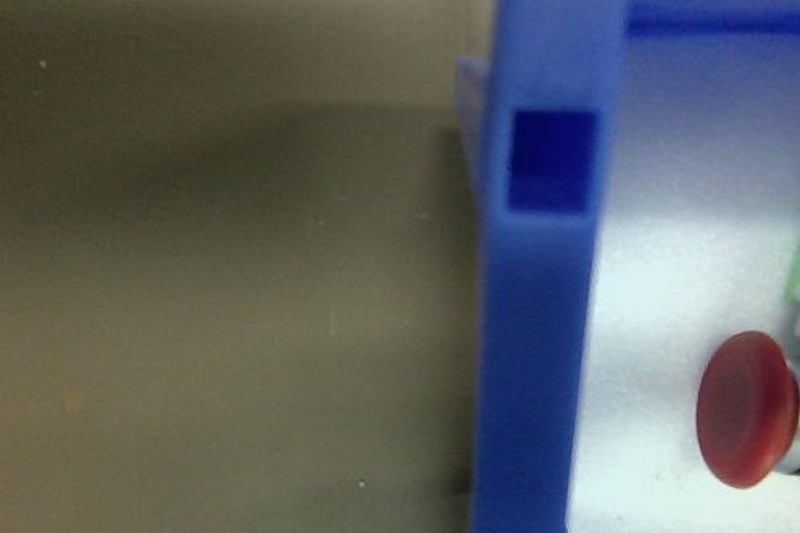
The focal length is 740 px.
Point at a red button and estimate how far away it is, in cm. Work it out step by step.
Position in the image: (748, 409)
Edges: (748, 331), (748, 487)
Size in pixels = 487 - 331 = 156 px
Real size ~ 3.9 cm
Distance from the camera = focal length * real size / size in pixels = 740 * 3.9 / 156 = 18.5 cm
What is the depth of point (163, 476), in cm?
27.8
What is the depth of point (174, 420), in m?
0.273
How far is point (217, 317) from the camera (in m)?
0.264
